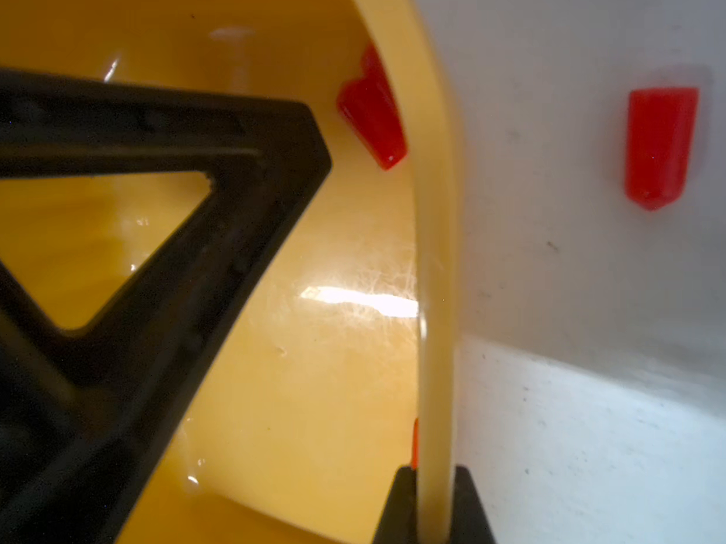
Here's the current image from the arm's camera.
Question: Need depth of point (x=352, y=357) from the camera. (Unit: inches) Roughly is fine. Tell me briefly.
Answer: Close to 6 inches.

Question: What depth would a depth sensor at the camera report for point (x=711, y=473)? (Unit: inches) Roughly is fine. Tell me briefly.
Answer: Somewhere near 4 inches.

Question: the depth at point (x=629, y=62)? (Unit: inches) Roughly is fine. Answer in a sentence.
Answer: I'd estimate 3 inches.

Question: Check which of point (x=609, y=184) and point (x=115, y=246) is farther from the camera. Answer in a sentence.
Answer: Point (x=115, y=246) is further.

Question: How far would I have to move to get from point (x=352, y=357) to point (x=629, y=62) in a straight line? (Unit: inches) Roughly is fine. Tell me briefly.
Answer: About 4 inches apart.

